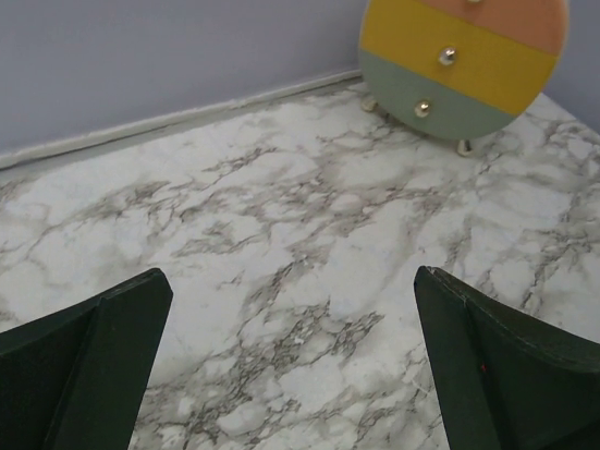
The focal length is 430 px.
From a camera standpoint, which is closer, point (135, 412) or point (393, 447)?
point (135, 412)

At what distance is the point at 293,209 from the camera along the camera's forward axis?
1.618 ft

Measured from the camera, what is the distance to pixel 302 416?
35.8cm

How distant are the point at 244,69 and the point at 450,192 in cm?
32.1

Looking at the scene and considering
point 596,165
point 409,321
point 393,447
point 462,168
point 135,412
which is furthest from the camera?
point 596,165

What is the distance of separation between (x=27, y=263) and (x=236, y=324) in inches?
8.03

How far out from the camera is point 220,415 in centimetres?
34.9

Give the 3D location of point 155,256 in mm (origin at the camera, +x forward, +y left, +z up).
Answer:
(429, 144, -31)

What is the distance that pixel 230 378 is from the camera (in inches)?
14.51

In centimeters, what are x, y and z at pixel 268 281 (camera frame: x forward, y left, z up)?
(43.1, 3.1, -5.7)

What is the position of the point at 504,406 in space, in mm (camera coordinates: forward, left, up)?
(84, -41, -36)

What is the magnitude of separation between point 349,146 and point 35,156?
1.241 feet

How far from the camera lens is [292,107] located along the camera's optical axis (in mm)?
609

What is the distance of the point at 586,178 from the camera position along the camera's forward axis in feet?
2.04

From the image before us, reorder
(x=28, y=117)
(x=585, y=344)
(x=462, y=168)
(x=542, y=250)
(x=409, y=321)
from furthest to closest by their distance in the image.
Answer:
(x=462, y=168), (x=542, y=250), (x=28, y=117), (x=409, y=321), (x=585, y=344)

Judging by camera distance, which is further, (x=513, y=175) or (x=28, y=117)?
(x=513, y=175)

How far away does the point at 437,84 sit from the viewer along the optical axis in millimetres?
536

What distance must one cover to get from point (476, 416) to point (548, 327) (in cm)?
2.7

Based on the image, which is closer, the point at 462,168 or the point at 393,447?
the point at 393,447

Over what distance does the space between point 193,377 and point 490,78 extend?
1.512 ft

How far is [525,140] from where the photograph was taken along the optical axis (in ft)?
2.15

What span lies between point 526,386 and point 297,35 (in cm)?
59.0

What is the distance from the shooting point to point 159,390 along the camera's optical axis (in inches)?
13.94
